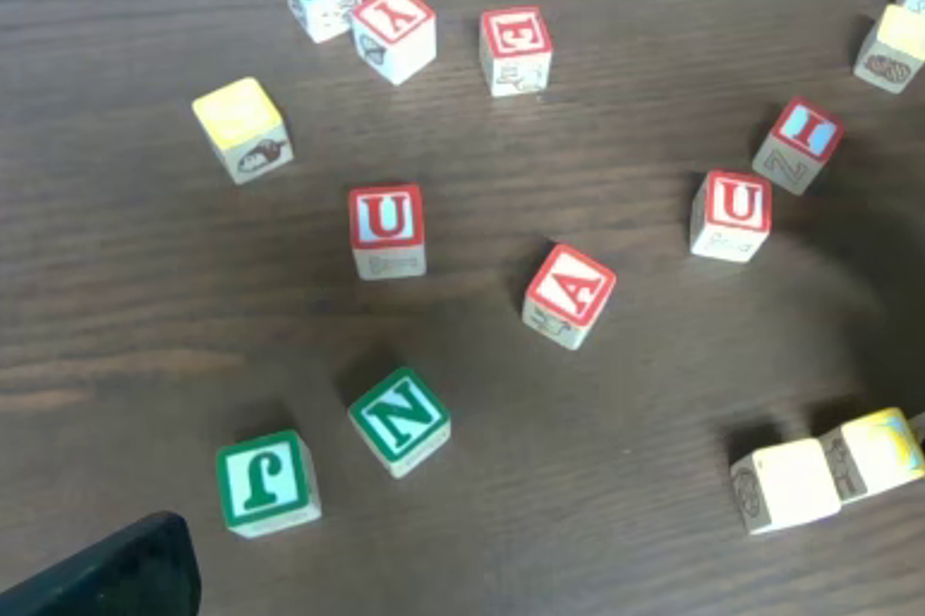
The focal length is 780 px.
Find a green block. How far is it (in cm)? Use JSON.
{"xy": [398, 415], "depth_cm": 29.7}
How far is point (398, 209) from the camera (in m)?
0.331
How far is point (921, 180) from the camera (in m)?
0.416
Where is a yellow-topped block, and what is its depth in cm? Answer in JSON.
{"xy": [238, 113], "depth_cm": 34.2}
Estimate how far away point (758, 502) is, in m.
0.307
